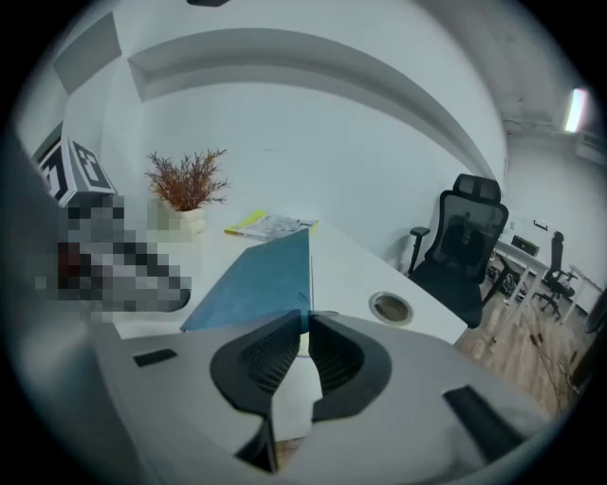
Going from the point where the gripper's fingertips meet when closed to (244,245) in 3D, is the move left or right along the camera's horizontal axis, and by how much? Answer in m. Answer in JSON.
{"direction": "left", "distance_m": 0.141}

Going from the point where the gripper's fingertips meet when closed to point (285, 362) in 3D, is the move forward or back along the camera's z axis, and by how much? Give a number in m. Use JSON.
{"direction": "back", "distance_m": 0.029}

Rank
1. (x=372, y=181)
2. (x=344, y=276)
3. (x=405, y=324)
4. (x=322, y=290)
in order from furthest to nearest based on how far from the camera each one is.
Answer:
(x=372, y=181)
(x=344, y=276)
(x=322, y=290)
(x=405, y=324)

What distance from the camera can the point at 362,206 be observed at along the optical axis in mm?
678

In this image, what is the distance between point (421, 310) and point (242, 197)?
608 mm

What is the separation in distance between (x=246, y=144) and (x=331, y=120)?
36.1 centimetres

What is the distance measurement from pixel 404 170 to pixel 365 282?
80.3 centimetres

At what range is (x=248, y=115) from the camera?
40.7 cm

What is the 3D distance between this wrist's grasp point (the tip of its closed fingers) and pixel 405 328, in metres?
0.14

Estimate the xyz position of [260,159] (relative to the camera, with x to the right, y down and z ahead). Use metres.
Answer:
(-0.165, -0.308, 0.486)

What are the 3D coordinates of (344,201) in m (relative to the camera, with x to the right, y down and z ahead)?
(0.190, -0.187, 0.642)

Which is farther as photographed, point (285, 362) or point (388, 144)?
point (388, 144)

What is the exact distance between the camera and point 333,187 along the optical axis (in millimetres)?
602

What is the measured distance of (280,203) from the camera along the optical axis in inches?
22.36

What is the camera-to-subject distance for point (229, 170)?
47.0cm

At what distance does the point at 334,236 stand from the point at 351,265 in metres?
0.16

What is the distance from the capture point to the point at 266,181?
522 mm

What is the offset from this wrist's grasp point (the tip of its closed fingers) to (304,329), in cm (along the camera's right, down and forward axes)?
(0.8, 1.4, -0.8)

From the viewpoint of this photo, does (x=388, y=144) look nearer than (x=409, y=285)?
No

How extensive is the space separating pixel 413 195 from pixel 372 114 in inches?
21.48

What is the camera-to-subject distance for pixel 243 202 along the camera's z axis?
52.7 cm

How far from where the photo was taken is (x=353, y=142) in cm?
54.6

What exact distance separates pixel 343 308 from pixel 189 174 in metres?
0.51

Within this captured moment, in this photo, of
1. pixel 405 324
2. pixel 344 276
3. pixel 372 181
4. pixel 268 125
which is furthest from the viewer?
pixel 372 181

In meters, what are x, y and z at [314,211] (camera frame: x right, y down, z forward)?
(0.046, -0.130, 0.621)

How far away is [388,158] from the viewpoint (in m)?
0.62

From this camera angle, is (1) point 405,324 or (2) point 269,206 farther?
(2) point 269,206
